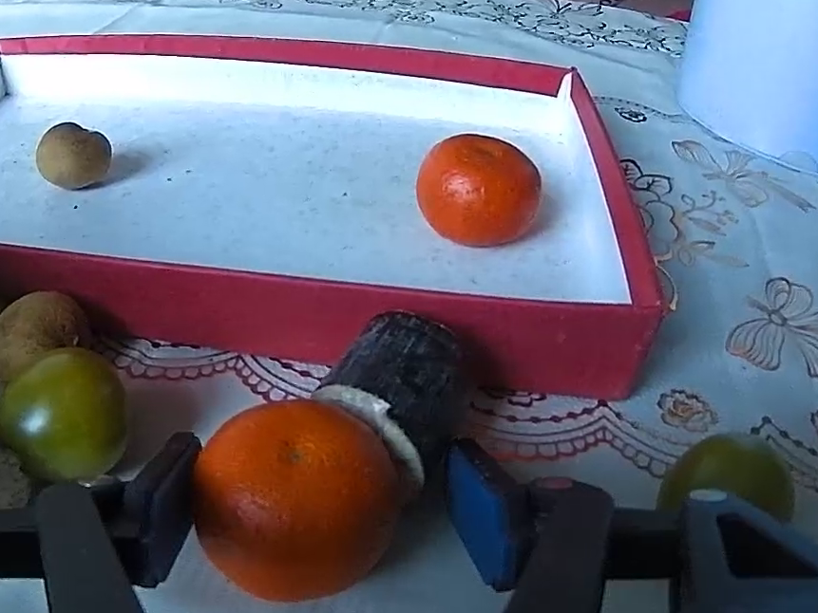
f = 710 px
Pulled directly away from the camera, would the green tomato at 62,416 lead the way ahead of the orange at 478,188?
no
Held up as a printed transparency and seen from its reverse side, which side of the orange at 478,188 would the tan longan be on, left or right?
right
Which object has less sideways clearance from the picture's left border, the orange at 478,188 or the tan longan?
the tan longan
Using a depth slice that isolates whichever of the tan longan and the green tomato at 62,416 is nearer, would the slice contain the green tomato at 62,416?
yes
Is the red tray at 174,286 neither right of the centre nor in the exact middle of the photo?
yes
